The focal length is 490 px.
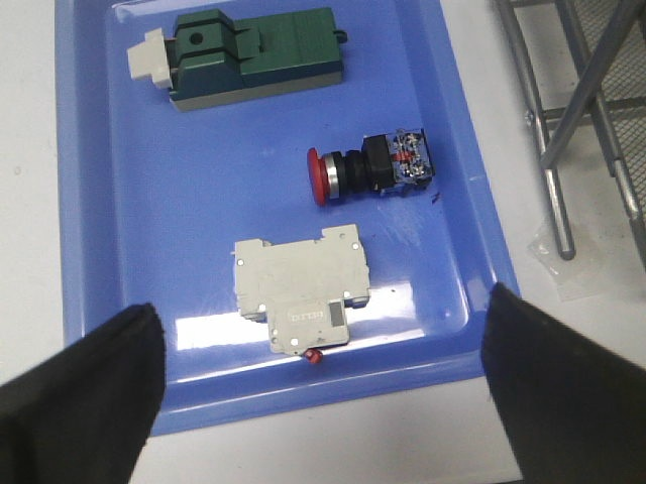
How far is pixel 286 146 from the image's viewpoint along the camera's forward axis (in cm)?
34.5

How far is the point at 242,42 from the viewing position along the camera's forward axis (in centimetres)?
33.3

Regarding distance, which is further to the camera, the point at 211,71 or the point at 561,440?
the point at 211,71

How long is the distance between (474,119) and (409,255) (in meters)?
0.110

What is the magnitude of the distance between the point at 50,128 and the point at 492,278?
1.049 feet

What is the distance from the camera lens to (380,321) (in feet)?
1.021

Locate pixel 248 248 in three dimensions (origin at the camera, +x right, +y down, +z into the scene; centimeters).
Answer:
(-4.4, 1.7, 29.0)

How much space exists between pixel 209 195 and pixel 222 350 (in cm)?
10.3

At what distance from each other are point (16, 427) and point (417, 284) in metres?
0.273

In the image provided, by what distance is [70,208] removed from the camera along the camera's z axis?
0.316 meters

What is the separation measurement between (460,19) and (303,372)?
0.905ft

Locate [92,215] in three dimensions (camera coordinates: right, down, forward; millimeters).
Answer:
(-149, -3, 321)

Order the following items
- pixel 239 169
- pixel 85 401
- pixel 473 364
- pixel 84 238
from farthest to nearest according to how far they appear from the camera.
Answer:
pixel 239 169, pixel 84 238, pixel 473 364, pixel 85 401

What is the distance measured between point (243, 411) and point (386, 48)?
263 millimetres

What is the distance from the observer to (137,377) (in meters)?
0.096

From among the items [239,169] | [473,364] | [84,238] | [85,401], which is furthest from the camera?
[239,169]

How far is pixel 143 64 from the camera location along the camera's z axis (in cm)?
32.3

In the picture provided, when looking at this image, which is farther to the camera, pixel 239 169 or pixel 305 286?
pixel 239 169

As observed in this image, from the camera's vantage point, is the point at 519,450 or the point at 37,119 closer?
the point at 519,450

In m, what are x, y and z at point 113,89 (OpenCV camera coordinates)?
(-0.153, -0.095, 0.364)

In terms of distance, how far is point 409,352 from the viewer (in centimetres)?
29.9

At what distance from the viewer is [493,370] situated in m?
0.110

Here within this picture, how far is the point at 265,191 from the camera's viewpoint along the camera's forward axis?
33.7 centimetres
